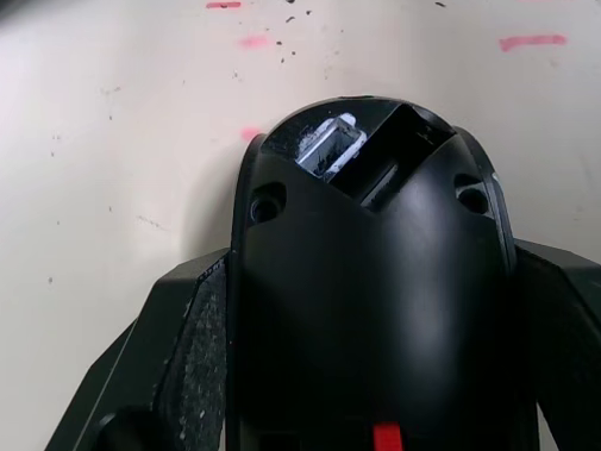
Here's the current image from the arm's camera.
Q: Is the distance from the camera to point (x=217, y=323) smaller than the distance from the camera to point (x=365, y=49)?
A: yes
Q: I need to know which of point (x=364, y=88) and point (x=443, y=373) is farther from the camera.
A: point (x=364, y=88)
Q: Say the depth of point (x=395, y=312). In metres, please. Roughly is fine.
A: about 0.08 m
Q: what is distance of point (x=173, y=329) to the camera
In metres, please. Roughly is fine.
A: about 0.06 m
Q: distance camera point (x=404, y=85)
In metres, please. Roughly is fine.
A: about 0.14 m
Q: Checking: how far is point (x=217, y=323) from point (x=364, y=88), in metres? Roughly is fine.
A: about 0.09 m
